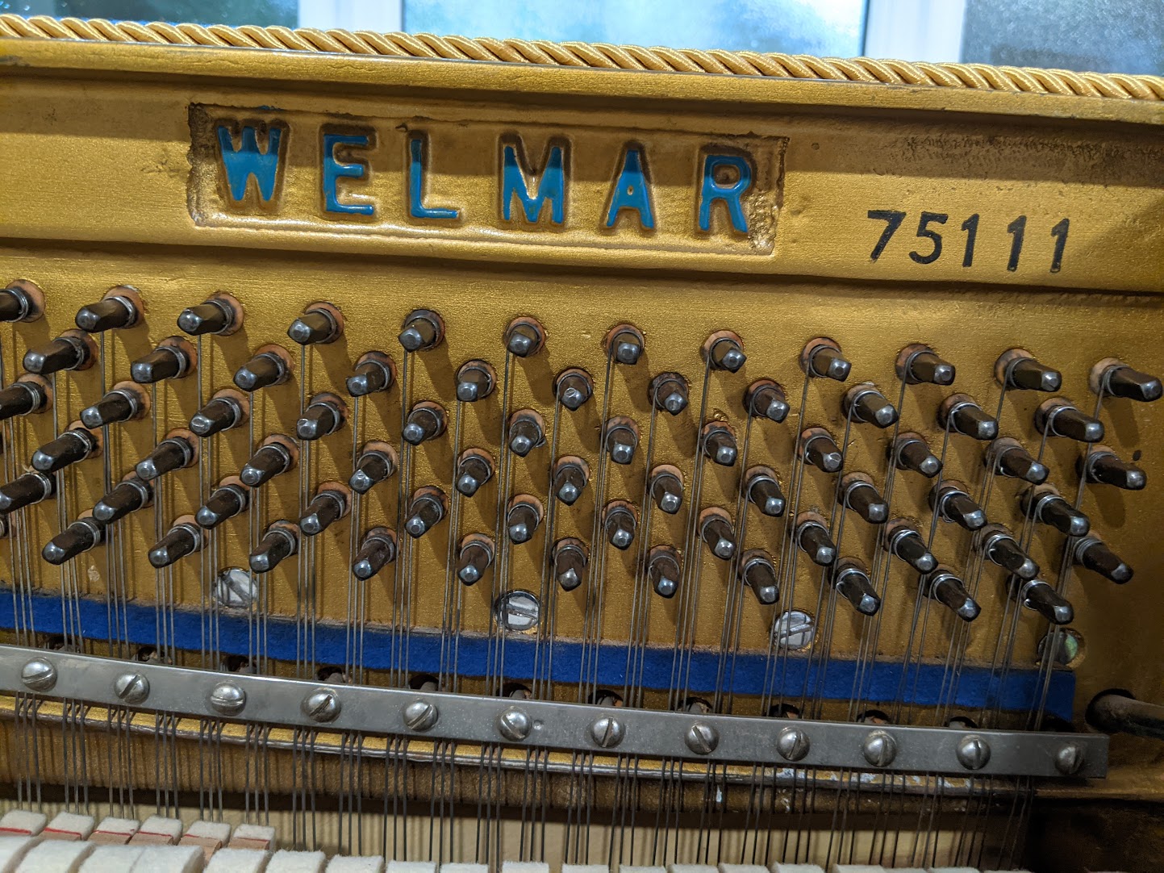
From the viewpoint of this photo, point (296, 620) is 37.1 centimetres away.
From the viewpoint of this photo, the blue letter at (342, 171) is 33.0 centimetres away.
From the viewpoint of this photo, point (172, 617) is 37.2 centimetres away.
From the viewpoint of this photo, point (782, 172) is 33.1 centimetres away.
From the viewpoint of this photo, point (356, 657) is 37.7 centimetres away.
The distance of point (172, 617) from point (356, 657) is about 5.9 centimetres.
